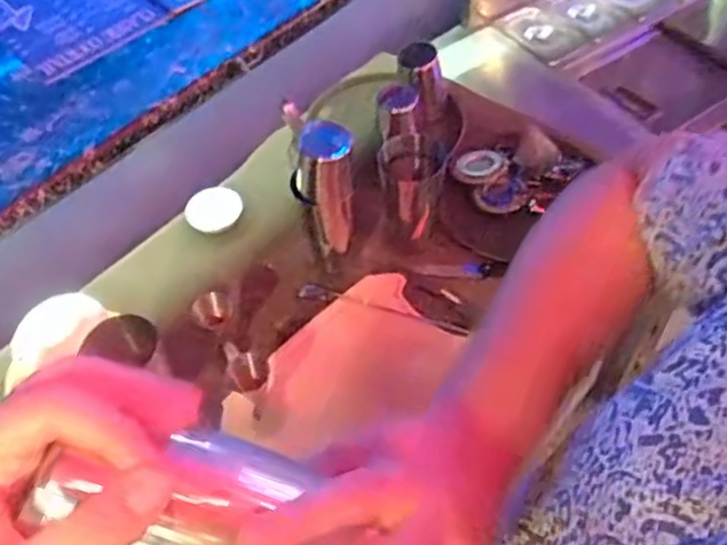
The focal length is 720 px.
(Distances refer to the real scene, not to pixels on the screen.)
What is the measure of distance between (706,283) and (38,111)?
2.773 feet

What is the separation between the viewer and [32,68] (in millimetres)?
999

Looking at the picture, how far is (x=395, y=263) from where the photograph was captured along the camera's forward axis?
1.109 meters

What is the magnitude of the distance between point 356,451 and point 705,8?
1550 mm

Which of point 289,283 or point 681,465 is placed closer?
point 681,465

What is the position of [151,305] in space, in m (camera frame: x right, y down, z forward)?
(-0.331, 0.051, 1.116)

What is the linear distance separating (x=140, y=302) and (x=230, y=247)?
0.546 feet

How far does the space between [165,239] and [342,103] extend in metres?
0.409

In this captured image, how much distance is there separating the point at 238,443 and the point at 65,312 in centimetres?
72.2

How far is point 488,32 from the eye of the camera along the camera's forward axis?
143.9 centimetres

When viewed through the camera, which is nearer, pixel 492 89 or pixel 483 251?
pixel 483 251

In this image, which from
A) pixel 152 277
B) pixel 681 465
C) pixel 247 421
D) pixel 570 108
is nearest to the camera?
pixel 681 465

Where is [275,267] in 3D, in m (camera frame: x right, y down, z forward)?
(-0.131, -0.008, 1.062)

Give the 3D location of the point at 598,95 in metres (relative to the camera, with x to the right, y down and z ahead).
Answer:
(0.450, -0.339, 1.379)

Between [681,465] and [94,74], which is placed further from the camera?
[94,74]

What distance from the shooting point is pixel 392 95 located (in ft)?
3.776

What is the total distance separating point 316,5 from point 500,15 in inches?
24.04

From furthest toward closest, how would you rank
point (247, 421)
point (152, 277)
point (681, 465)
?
point (152, 277) > point (247, 421) > point (681, 465)

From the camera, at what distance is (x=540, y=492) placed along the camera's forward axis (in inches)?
16.17

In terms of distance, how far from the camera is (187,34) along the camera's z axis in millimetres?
1014

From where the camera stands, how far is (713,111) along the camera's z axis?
4.298 ft

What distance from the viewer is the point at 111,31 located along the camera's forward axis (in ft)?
3.393

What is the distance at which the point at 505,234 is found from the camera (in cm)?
113.7
